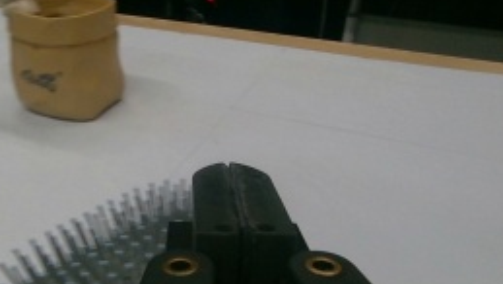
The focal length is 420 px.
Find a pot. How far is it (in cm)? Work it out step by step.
Location: (65, 55)
Opposite edges: (10, 52), (116, 20)
Size in the image = sqrt((116 - 10)**2 + (52 - 20)**2) = 111 px
Real size ~ 8.0 cm
Distance from the camera = focal length * real size / size in the image = 420 * 8.0 / 111 = 30.3 cm
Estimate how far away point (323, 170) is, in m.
0.262
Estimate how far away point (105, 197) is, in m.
0.245
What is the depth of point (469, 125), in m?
0.299
